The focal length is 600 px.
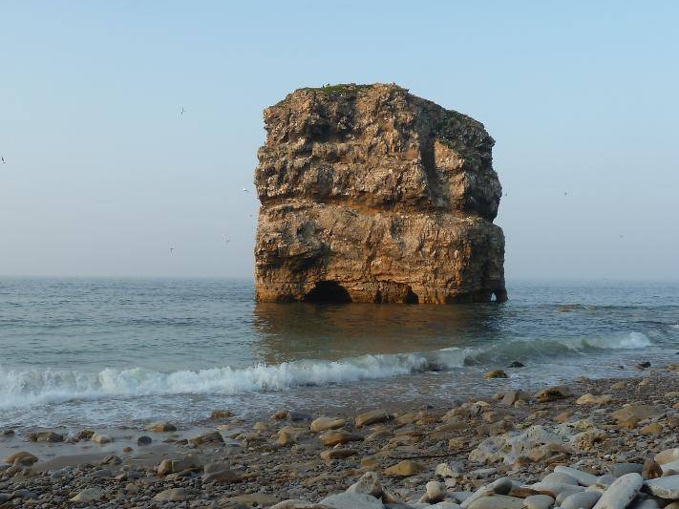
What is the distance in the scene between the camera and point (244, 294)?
51.7 meters

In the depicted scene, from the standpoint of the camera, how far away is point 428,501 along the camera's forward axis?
502 centimetres

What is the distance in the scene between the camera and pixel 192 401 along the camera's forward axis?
1118 cm

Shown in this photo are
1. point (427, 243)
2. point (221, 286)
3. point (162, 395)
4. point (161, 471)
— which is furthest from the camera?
point (221, 286)

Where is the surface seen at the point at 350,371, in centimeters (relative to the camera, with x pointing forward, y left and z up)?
(1386, -26, -273)

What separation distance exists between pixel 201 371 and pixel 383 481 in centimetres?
845

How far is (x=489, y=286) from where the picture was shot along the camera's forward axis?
37.2 m

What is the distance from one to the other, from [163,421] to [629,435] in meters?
6.71

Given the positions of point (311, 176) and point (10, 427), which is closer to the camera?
point (10, 427)

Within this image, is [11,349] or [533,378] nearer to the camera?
[533,378]

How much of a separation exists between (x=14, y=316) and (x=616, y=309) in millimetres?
34616

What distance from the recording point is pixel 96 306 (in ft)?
119

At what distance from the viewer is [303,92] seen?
37.5m

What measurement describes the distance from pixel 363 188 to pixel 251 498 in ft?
100

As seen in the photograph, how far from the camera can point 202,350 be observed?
1776 centimetres

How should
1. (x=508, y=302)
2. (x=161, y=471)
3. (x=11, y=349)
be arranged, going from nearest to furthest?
(x=161, y=471), (x=11, y=349), (x=508, y=302)

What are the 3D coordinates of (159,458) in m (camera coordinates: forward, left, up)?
(7.40, 2.25, -2.55)

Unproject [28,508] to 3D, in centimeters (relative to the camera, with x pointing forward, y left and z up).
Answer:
(560, 295, -241)

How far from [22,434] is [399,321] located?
19143mm

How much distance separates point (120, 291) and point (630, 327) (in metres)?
44.8

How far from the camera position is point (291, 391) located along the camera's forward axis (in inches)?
484

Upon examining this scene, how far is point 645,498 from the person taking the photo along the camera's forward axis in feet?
12.3

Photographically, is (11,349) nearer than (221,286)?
Yes
